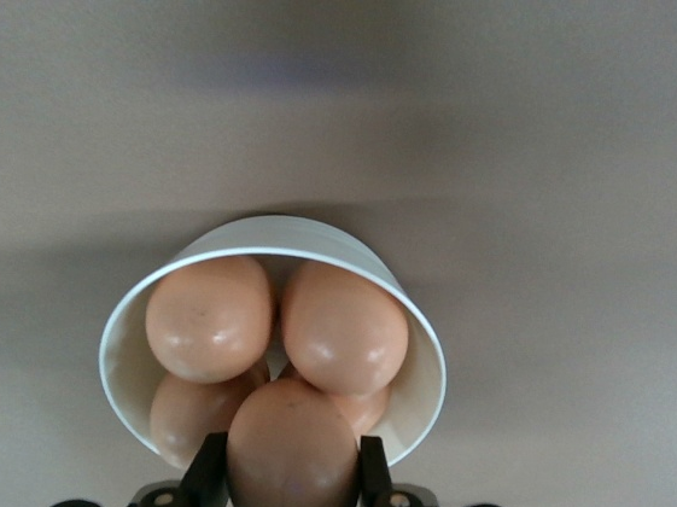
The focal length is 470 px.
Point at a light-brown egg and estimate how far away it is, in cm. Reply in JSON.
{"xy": [344, 326], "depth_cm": 14.3}
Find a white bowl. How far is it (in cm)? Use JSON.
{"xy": [282, 240], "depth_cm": 14.4}
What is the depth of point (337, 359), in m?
0.147
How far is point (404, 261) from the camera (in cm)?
18.7
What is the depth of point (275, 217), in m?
0.170
